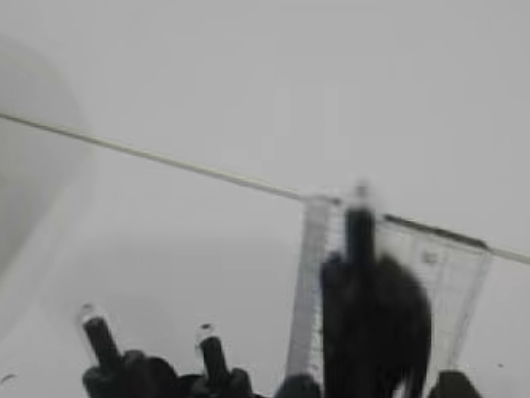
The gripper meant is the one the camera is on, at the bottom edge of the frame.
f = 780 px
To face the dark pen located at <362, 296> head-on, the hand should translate 1 mm left and 20 mm up.
